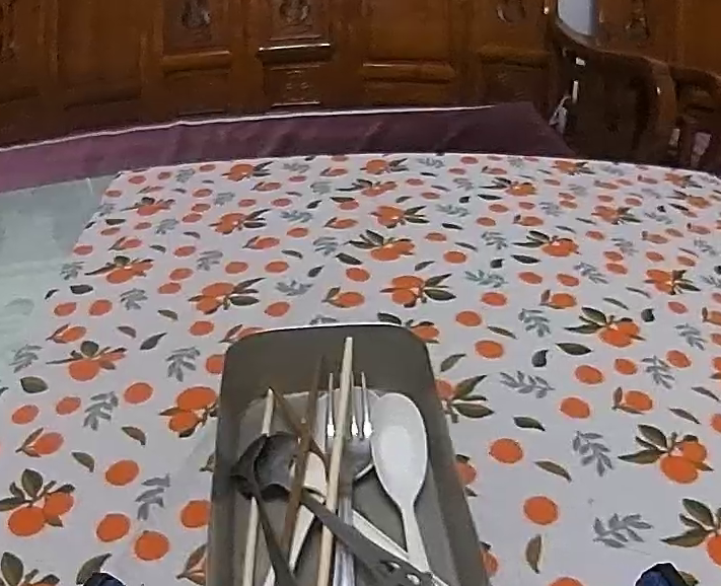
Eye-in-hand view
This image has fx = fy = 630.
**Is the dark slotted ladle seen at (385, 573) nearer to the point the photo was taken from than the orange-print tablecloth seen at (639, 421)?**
Yes.

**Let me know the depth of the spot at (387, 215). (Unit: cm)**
About 64.5 cm.

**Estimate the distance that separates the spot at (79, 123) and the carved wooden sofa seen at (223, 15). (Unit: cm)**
About 41.6 cm.

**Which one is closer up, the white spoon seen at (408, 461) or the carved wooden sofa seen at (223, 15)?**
The white spoon.

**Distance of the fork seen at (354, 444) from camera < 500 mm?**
Yes.

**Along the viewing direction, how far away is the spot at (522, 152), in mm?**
About 1134 mm.

